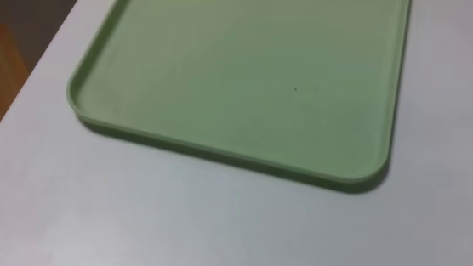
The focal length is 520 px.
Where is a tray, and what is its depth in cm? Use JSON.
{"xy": [374, 169], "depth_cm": 40.5}
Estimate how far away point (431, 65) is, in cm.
47.6
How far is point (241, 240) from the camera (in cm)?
37.2
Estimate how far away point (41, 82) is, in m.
0.432
